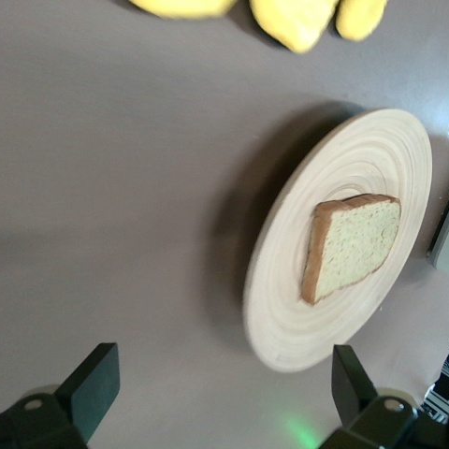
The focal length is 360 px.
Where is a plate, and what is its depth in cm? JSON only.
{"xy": [379, 153], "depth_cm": 35.9}
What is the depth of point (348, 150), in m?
0.320
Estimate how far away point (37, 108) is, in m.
0.185
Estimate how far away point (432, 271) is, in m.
0.736
